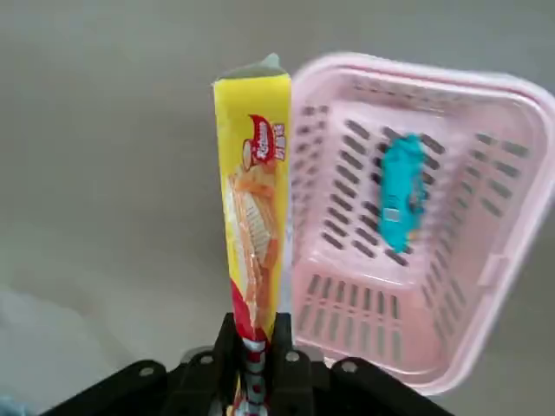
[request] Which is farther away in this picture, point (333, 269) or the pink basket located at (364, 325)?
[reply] Point (333, 269)
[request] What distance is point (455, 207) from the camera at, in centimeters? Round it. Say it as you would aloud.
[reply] Thirty-six centimetres
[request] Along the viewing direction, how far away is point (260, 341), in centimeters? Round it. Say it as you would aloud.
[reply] Twelve centimetres
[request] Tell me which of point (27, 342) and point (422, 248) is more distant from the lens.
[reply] Point (27, 342)
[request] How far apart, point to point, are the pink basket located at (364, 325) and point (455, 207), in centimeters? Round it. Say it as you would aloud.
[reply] Sixteen centimetres
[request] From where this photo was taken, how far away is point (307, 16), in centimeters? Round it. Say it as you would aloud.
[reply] Thirty-seven centimetres
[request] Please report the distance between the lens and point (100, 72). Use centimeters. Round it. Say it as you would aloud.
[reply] Forty-five centimetres
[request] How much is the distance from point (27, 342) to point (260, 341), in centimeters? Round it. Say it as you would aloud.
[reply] Eighty centimetres
